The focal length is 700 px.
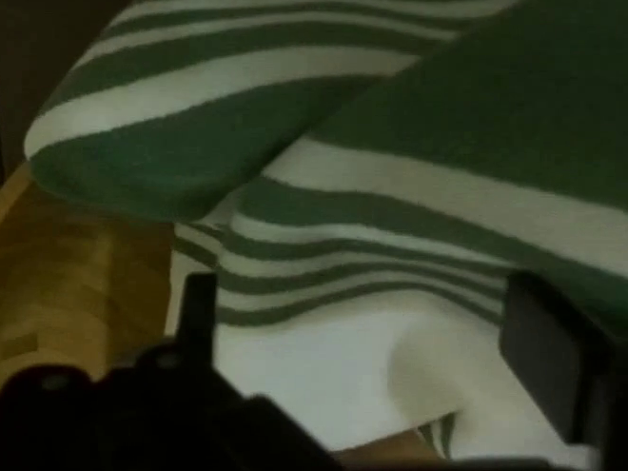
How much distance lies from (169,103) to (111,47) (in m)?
0.029

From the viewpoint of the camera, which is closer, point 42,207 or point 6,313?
point 42,207

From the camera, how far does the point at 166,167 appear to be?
0.650 feet

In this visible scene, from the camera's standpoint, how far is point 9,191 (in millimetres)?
235

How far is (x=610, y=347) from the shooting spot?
0.441 ft

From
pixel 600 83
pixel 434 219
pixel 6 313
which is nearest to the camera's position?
pixel 600 83

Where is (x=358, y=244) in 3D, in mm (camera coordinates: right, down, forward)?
(11, 2, 188)

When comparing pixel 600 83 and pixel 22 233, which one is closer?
pixel 600 83

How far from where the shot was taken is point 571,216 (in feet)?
0.507

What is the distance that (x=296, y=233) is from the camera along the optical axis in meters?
0.190

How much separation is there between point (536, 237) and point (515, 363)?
0.097 feet

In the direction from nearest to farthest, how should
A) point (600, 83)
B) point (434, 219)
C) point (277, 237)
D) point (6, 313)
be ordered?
point (600, 83), point (434, 219), point (277, 237), point (6, 313)

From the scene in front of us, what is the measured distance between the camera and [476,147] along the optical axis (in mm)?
160

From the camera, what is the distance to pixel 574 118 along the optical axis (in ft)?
0.495

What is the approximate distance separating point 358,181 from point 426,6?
6.1 cm

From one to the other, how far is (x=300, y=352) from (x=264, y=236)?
0.041m

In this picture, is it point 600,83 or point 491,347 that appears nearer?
point 600,83

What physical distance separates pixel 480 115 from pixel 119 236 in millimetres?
198

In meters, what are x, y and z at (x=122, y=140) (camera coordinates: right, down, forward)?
(-0.055, -0.027, 0.196)

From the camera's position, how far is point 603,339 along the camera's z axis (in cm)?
13.7

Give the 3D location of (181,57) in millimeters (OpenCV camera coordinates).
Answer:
(-37, -50, 193)

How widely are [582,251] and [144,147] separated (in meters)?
0.116

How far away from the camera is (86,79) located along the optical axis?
0.198 meters
